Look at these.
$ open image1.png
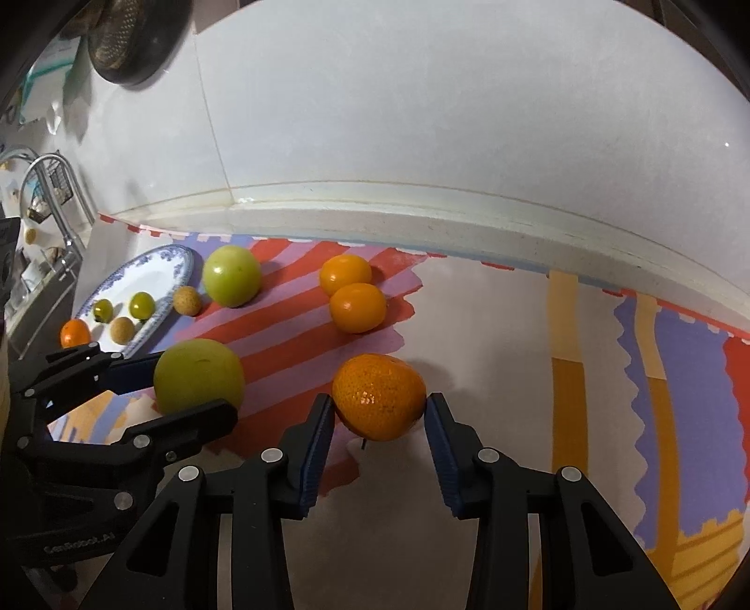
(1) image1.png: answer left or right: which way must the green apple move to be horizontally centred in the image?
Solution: Right
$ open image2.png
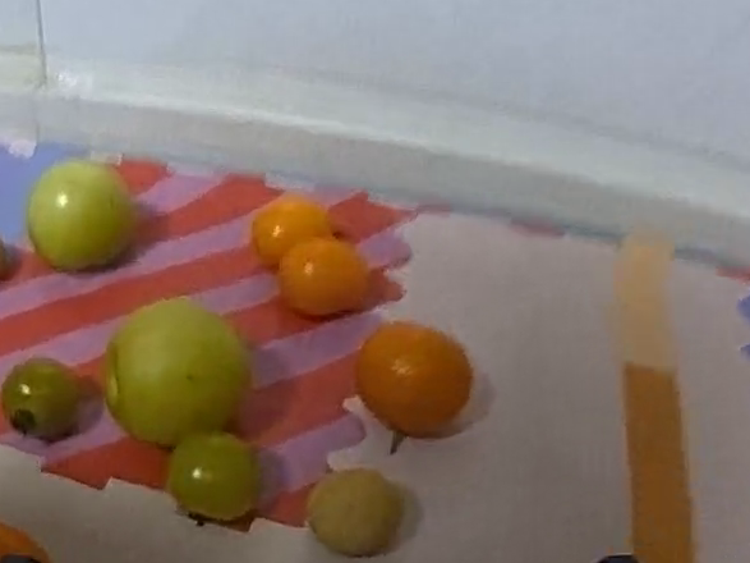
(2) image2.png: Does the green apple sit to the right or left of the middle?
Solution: Left
